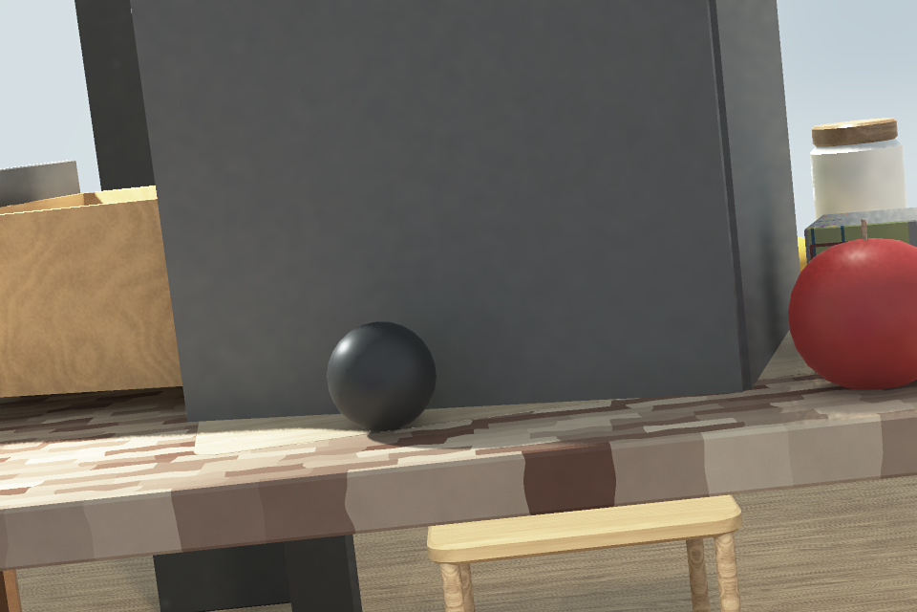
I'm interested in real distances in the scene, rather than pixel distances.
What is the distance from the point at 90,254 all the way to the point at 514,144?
281mm

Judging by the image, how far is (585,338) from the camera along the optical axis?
2.831 ft

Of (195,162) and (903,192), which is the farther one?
(903,192)

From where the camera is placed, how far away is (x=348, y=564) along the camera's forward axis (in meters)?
3.01

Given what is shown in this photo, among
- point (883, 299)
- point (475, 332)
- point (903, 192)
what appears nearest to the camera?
point (883, 299)

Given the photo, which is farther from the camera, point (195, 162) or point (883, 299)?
point (195, 162)

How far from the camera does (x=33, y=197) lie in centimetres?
118.2

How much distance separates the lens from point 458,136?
2.844 ft

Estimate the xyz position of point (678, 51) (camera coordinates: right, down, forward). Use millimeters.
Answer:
(112, -129, 825)

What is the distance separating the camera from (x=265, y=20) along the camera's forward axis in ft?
2.92

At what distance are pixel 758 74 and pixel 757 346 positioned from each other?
18.4 cm

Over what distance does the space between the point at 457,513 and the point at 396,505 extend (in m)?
0.03

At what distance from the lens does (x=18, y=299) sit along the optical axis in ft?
3.26

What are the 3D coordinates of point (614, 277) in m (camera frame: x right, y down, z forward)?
(0.082, -0.015, 0.853)

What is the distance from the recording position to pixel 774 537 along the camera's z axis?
369.9 cm

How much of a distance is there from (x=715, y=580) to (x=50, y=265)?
264.6 cm

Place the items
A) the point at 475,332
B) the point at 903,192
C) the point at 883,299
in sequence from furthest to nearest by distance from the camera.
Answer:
the point at 903,192 > the point at 475,332 > the point at 883,299

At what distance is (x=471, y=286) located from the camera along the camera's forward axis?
87.7cm

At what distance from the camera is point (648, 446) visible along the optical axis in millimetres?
754

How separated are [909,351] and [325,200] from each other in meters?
0.32

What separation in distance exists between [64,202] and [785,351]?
557mm

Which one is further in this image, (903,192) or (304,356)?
(903,192)

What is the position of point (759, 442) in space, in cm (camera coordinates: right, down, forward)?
(13.9, 6.3, 75.3)
